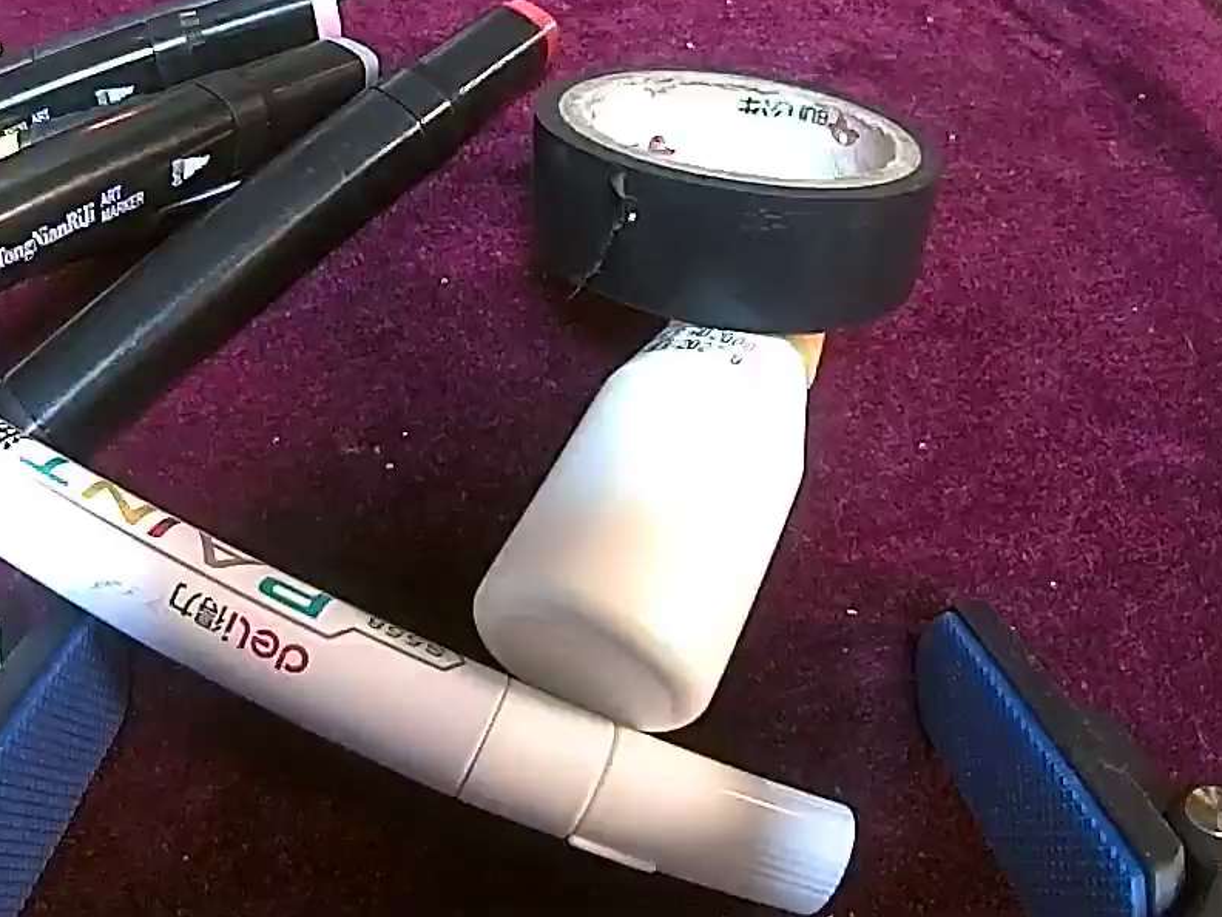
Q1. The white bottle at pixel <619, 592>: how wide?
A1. About 2.5 cm

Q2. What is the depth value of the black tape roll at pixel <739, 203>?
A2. About 10.5 cm

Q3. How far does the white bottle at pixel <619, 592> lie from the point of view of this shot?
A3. About 8.8 cm

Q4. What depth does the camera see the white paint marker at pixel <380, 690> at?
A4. About 8.9 cm

